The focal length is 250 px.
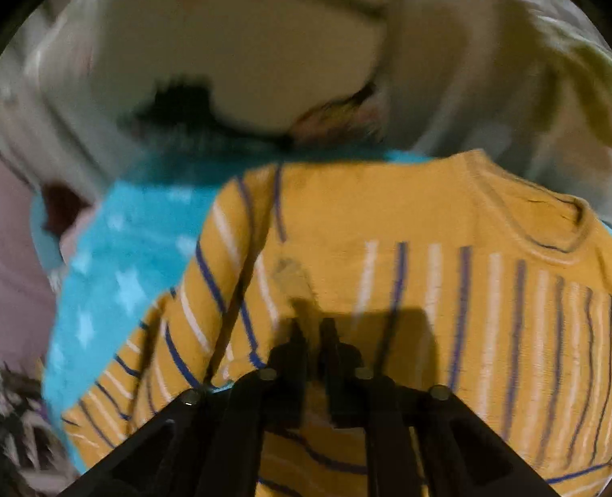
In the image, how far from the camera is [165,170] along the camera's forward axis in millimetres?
267

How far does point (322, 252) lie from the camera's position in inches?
5.65

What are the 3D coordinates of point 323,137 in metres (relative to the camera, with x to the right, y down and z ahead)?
(0.016, -0.101, 0.207)

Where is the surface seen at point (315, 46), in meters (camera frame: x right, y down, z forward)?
(0.005, -0.121, 0.111)

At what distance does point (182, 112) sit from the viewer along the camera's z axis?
6.42 inches

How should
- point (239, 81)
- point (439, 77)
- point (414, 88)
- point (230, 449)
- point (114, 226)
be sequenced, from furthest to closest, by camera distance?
1. point (114, 226)
2. point (414, 88)
3. point (439, 77)
4. point (239, 81)
5. point (230, 449)

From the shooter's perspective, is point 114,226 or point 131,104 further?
point 114,226

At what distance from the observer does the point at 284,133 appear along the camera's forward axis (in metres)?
0.200

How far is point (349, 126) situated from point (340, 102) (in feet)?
0.105

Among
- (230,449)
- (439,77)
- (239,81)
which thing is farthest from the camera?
(439,77)

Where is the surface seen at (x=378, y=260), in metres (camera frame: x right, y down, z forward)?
(0.041, 0.007, 0.136)

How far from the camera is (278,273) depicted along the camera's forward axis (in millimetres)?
143

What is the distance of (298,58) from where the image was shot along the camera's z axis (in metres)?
0.121

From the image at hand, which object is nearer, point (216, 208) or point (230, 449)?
point (230, 449)

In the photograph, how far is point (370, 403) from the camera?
6.2 centimetres

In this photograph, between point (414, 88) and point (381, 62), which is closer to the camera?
point (381, 62)

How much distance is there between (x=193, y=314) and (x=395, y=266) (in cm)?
11.7

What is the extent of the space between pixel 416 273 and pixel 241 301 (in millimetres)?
105

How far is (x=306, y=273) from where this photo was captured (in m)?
0.139

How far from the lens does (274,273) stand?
14.4 cm

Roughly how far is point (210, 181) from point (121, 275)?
13.8 centimetres

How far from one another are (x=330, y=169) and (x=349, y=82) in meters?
0.069

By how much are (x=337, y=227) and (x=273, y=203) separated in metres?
0.044
